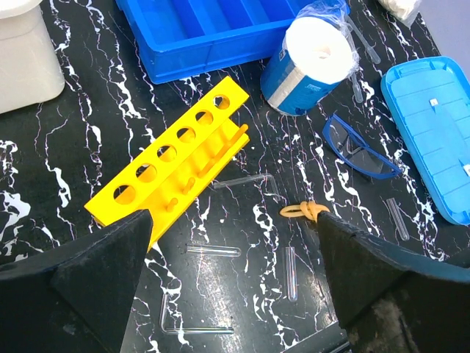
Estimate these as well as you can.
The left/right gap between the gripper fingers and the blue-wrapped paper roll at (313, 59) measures 4.3 in right.
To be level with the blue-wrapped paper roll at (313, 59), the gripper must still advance 12.0 in.
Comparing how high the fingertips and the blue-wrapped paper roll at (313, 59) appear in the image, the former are lower.
